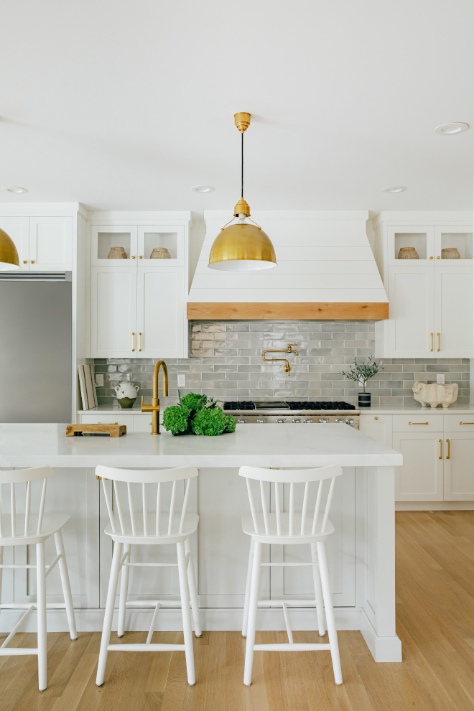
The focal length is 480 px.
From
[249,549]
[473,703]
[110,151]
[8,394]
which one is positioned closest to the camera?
[473,703]

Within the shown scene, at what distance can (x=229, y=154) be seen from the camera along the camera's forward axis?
312 cm

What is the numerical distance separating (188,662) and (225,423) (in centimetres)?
112

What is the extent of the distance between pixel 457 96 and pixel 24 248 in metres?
3.49

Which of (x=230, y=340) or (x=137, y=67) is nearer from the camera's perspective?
(x=137, y=67)

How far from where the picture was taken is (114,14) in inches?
73.1

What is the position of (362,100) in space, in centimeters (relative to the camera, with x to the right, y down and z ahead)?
(64, -131, 249)

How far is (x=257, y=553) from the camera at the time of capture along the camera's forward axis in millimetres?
2021

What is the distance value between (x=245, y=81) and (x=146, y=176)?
4.72 feet

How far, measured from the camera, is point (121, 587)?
2262mm

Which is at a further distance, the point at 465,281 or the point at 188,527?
the point at 465,281

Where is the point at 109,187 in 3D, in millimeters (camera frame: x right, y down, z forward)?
(-1004, -1321, 3809)

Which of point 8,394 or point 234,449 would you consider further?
point 8,394

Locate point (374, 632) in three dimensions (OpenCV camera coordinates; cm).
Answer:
(63, 127, 221)

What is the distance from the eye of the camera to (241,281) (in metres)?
4.38

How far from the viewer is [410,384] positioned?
4.84 meters

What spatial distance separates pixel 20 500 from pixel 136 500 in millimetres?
583

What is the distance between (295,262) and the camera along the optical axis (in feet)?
14.3

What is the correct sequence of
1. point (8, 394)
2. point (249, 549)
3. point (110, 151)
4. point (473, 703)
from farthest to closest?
1. point (8, 394)
2. point (110, 151)
3. point (249, 549)
4. point (473, 703)

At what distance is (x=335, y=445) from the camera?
2.36 meters

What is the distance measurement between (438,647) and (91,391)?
337cm

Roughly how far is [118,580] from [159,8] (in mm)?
2561

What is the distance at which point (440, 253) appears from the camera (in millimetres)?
4477
